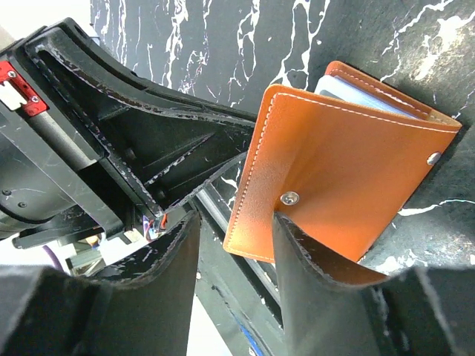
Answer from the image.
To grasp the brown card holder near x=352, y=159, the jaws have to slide right.
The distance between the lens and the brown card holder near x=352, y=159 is 5 inches.
